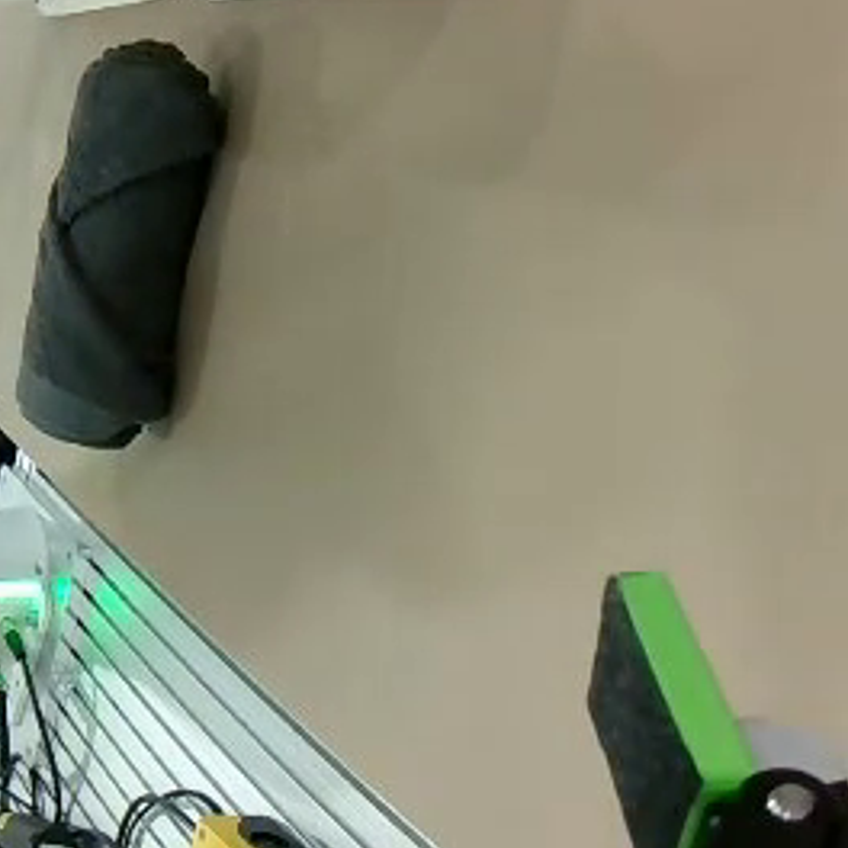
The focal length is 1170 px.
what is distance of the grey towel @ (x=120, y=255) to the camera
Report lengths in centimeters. Maybe 58.0 centimeters.
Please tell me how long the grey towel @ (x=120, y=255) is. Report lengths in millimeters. It's about 210 millimeters long.
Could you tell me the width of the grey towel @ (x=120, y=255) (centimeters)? My estimate is 7.9 centimeters.
